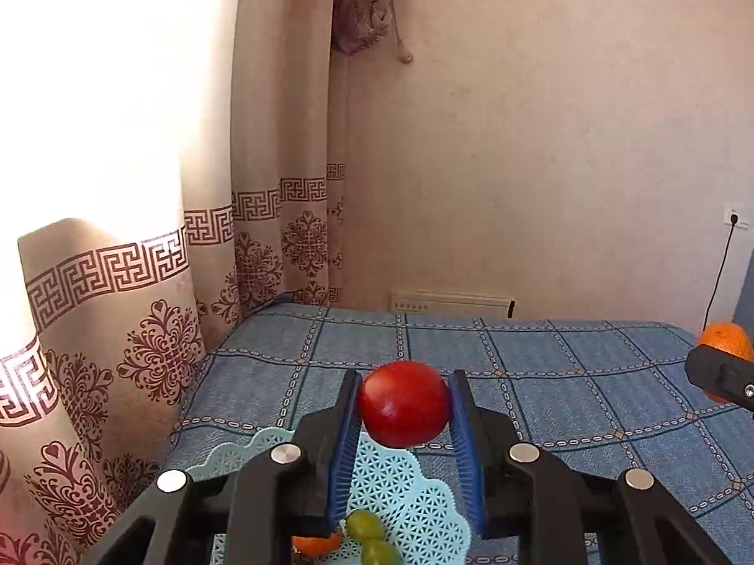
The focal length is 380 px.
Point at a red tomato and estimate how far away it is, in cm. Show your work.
Position in the image: (404, 402)
Edge pixels: (394, 362), (416, 444)
Span in the image = √((416 - 394)² + (444 - 362)²) = 85 px
Actual span ≈ 2.5 cm
Distance from the camera = focal length × actual span / span in the image = 380 × 2.5 / 85 = 11.2 cm
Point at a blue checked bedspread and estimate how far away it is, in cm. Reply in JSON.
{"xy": [601, 394], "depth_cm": 43.8}
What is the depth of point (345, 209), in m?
1.176
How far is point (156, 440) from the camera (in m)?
0.386
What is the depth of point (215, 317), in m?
0.508
